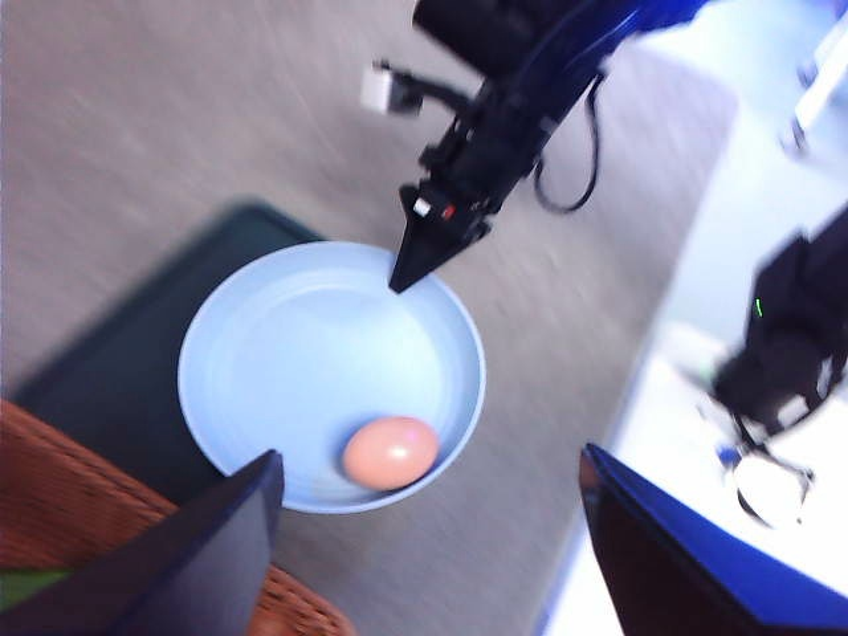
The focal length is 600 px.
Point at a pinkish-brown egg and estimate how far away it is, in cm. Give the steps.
Position in the image: (390, 452)
Edges: (342, 453), (437, 453)
Apparent size = 437 - 342 = 95 px
Physical size ≈ 6.2 cm
Distance = focal length * physical size / apparent size = 600 * 6.2 / 95 = 39.2 cm
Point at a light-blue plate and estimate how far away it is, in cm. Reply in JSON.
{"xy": [304, 359], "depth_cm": 45.0}
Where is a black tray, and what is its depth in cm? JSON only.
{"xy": [119, 345], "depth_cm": 46.1}
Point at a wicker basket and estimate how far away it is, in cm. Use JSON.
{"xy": [53, 490], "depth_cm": 36.5}
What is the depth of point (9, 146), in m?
0.563
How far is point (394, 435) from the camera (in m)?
0.385
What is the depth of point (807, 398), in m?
0.443
